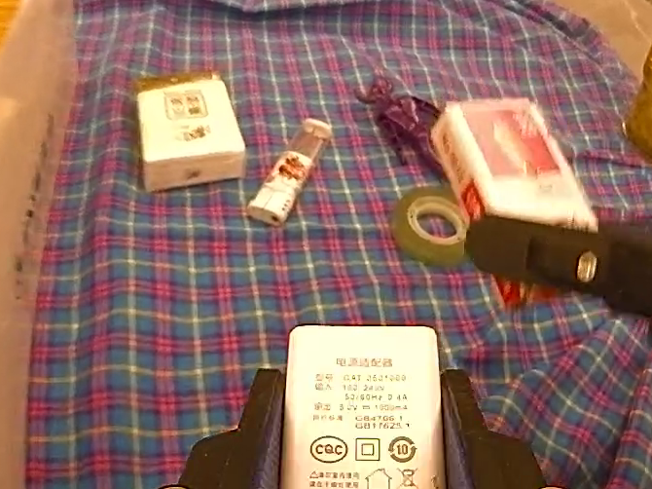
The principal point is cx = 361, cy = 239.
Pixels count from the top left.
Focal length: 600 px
Estimate the camera-relative 3D coordinates of the power adapter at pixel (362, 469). Units: mm. Axes: x forward, y right, z up.
(100, 1, -41)
Report x, y, z in mm for the tape roll, relative to the camera, with axes x forward, y right, z up.
(303, 39, -8)
